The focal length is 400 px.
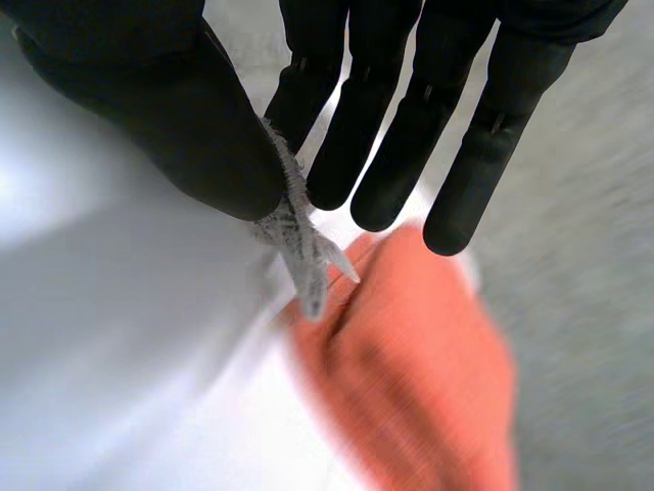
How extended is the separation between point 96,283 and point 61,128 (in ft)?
0.280

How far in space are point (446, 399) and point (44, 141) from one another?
0.259 m

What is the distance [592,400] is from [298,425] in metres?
0.645

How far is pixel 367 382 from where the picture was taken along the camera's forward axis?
0.235 m

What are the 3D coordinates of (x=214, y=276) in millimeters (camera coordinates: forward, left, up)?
(236, 64, -20)

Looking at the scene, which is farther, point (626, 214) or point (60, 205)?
point (626, 214)

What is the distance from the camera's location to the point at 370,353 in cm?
23.7

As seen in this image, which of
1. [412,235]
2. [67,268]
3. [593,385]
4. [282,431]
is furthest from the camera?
[593,385]

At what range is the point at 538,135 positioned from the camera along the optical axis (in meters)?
0.527

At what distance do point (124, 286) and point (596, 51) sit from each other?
556mm

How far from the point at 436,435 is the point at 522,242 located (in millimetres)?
448

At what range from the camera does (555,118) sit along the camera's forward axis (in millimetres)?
511

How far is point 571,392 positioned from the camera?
66.5 centimetres

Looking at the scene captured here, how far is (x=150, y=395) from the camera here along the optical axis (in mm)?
178

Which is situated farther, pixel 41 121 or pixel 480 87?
pixel 480 87

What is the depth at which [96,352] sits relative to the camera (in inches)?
6.68

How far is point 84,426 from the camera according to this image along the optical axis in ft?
0.508

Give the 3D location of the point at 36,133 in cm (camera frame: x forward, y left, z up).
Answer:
(19.3, 13.9, 5.3)

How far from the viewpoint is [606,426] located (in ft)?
2.189

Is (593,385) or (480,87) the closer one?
(480,87)

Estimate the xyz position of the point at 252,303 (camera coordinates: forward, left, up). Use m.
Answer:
(0.248, 0.043, -0.038)

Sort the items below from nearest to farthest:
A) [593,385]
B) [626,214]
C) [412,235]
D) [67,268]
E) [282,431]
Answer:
[67,268], [282,431], [412,235], [626,214], [593,385]

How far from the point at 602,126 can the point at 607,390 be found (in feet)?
1.387
